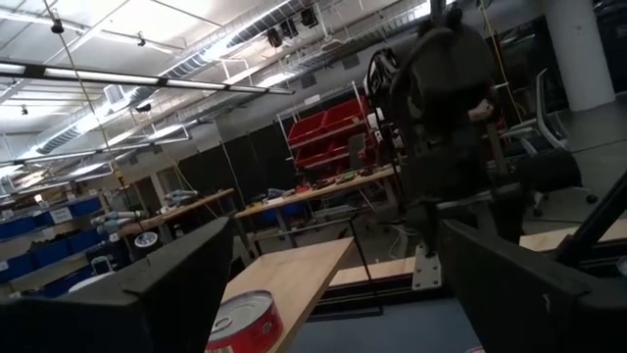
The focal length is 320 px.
<question>Range to the surface at x=319, y=273?
(A) 0.9 m (B) 0.5 m (C) 0.2 m</question>
<answer>B</answer>
<question>Range to the surface at x=357, y=97?
(A) 0.9 m (B) 1.8 m (C) 3.6 m (D) 7.3 m</question>
<answer>C</answer>
<question>Range to the surface at x=130, y=62?
(A) 8.3 m (B) 3.8 m</question>
<answer>B</answer>
<question>Range to the surface at x=418, y=301?
(A) 0.8 m (B) 0.5 m</question>
<answer>B</answer>
<question>Range to the surface at x=194, y=138?
(A) 4.9 m (B) 1.8 m (C) 3.0 m</question>
<answer>A</answer>
